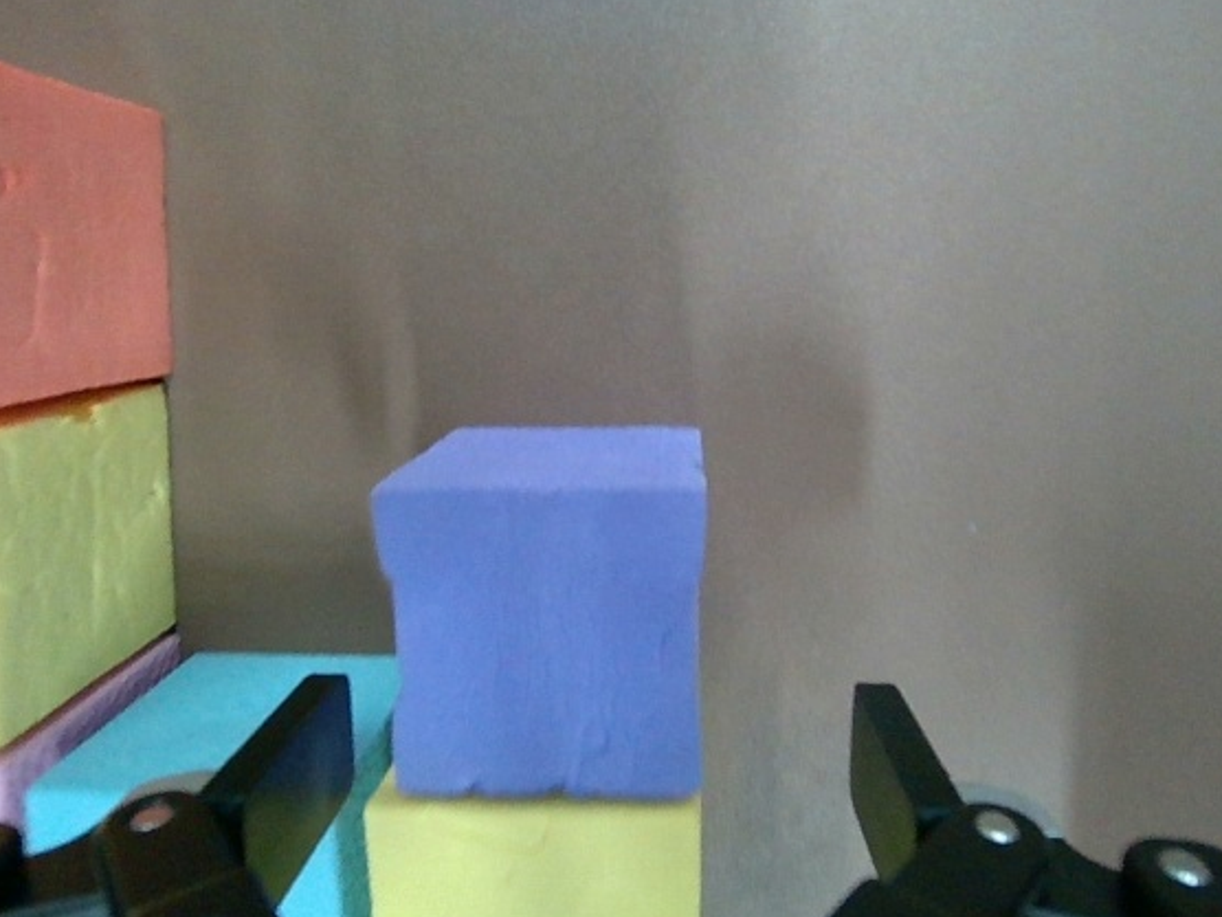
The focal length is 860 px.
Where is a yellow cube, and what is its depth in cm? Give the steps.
Pixel: (53, 572)
Opposite edges: (62, 403), (62, 704)
Apparent size = 704 − 403 = 301 px
Physical size ≈ 6.2 cm
Depth = focal length × physical size ÷ apparent size = 860 × 6.2 ÷ 301 = 17.7 cm
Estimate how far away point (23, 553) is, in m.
0.16
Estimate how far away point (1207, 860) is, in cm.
9.6
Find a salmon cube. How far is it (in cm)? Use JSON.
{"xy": [53, 231], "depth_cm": 16.3}
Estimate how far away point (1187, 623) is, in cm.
20.6
